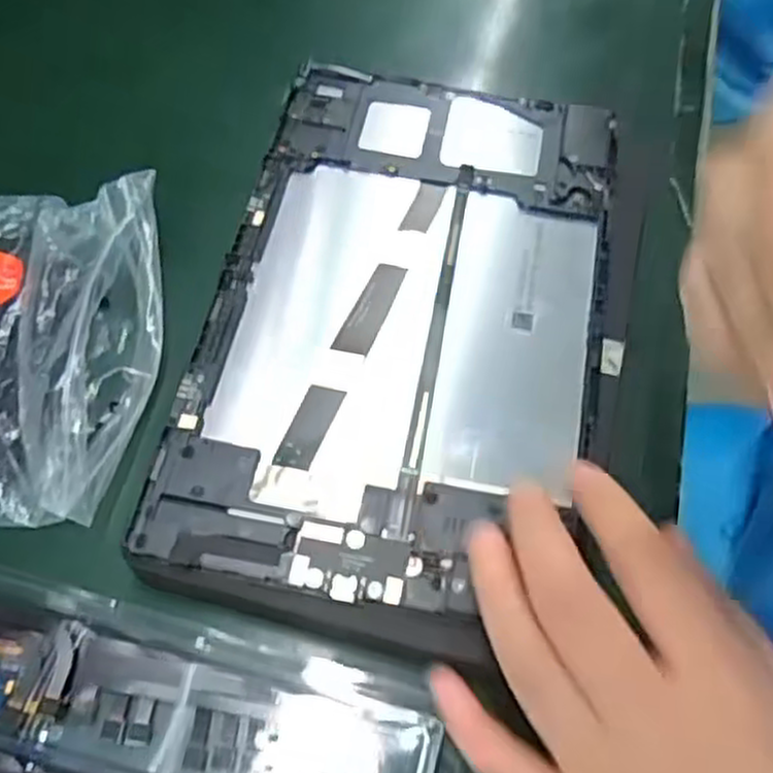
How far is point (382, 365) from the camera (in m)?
0.30
